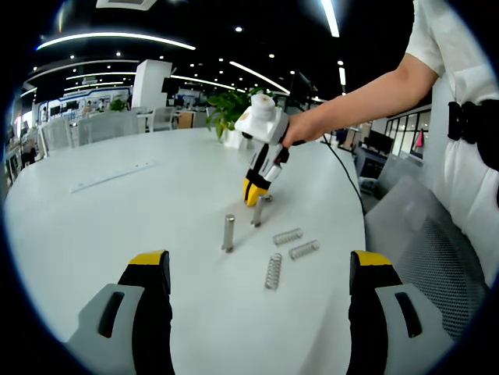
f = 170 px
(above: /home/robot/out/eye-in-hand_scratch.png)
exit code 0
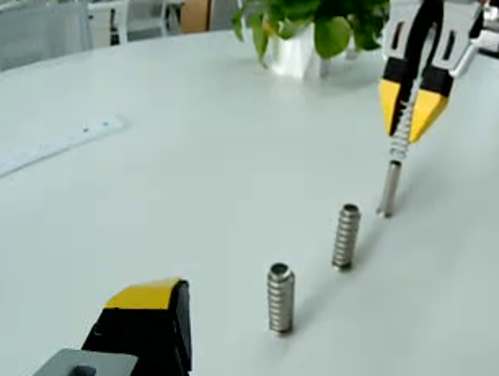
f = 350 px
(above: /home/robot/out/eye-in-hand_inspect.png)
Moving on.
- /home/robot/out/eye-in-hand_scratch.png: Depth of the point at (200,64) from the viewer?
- 184.3 inches
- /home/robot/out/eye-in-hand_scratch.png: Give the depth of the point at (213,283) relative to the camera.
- 6.5 inches
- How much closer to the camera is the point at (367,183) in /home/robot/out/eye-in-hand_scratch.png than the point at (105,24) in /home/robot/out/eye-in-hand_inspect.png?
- 50.3 inches
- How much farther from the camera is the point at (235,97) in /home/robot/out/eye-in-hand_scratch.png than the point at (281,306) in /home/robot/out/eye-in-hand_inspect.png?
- 18.2 inches
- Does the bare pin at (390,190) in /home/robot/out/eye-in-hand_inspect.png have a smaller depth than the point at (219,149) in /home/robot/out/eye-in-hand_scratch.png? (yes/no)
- yes
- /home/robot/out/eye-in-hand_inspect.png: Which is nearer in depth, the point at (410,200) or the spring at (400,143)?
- the spring at (400,143)
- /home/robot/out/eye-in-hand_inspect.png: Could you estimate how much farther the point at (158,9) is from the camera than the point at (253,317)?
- 103.5 inches
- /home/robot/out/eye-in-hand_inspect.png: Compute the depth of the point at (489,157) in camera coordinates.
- 16.4 inches
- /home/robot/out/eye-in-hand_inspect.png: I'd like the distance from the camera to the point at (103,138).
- 17.7 inches
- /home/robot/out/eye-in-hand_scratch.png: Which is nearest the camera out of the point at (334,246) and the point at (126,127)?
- the point at (334,246)
